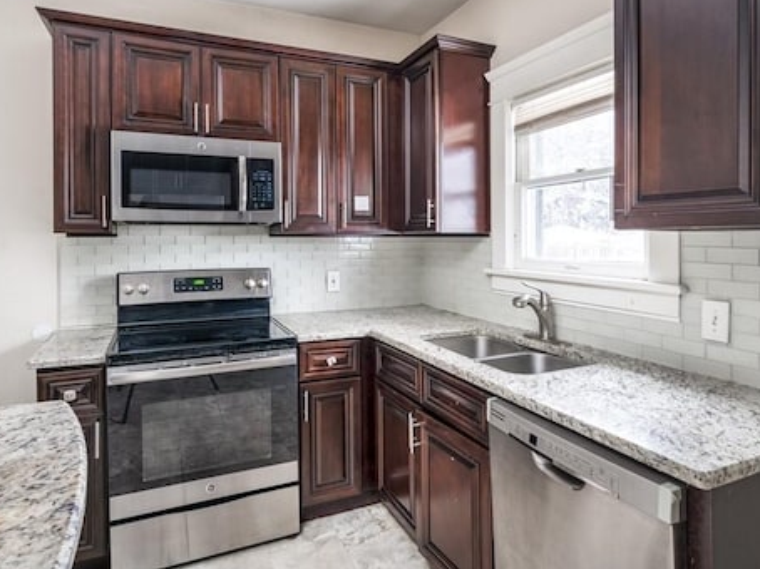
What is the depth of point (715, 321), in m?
1.550
